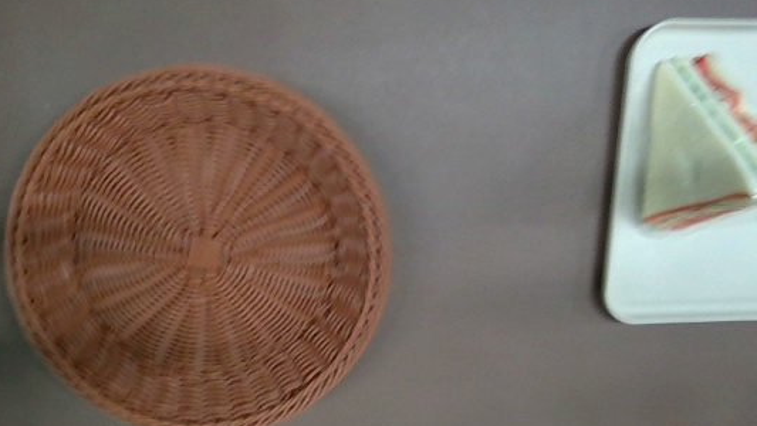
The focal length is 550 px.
If we cropped this photo down to only its left half, would the plastic-wrapped triangular white-bread sandwich still be in it?
Options: yes | no
Answer: no
Of right or left, which half of the picture lacks the plastic-wrapped triangular white-bread sandwich?
Options: right | left
Answer: left
